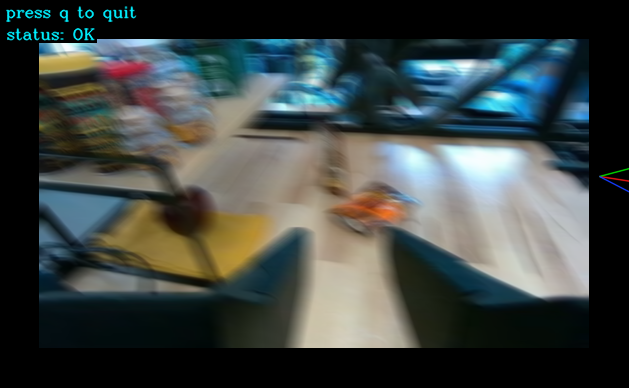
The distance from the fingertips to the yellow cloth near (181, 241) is 14 inches.
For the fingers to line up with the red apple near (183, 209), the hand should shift 6 inches to the left.
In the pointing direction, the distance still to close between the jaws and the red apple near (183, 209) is 6 inches.
